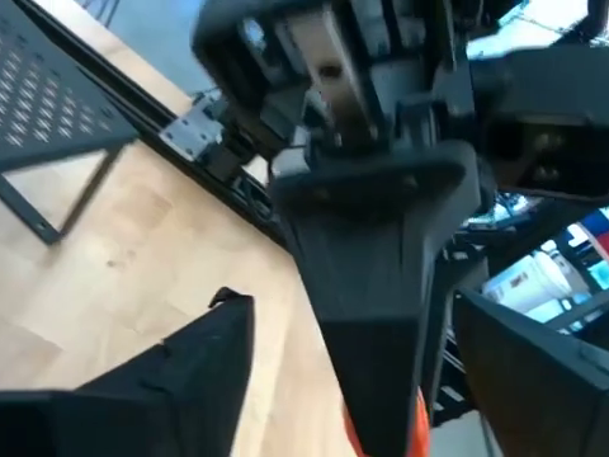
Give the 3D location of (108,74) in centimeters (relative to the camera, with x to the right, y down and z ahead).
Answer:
(-25.3, -19.9, 53.5)

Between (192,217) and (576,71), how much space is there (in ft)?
1.405

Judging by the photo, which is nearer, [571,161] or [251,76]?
[251,76]

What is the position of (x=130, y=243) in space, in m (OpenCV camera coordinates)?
(-0.173, 0.015, 0.410)

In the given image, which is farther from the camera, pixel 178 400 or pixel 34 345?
pixel 34 345

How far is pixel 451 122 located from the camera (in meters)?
0.119

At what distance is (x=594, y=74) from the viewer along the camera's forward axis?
0.133 meters

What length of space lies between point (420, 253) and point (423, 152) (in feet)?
0.086

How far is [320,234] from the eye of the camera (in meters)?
0.120

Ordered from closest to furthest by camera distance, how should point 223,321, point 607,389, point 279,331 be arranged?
point 607,389
point 223,321
point 279,331

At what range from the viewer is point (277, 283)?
52.6 cm

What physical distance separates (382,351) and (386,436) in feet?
0.070

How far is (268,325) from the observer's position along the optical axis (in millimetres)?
467

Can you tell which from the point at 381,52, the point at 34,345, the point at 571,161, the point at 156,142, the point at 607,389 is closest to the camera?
the point at 607,389

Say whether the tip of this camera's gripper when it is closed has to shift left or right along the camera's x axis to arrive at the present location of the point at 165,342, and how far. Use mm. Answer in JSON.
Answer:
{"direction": "left", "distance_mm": 38}

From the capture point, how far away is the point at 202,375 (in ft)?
0.229

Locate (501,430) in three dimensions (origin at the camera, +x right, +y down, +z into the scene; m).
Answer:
(0.040, 0.041, 0.082)

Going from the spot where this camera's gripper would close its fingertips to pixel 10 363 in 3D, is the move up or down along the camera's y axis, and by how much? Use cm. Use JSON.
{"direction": "down", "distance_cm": 7.2}

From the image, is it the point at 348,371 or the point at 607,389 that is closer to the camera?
the point at 607,389

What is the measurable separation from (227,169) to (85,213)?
0.624 feet

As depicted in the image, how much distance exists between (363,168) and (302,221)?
1.00 inches

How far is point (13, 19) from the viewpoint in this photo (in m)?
0.287

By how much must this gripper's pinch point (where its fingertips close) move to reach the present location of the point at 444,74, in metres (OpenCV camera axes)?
(0.027, -0.064, 0.007)

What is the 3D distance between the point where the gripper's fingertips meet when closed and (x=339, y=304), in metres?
0.004

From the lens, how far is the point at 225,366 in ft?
0.265

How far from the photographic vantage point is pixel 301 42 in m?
0.090

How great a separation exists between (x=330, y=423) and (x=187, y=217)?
0.927ft
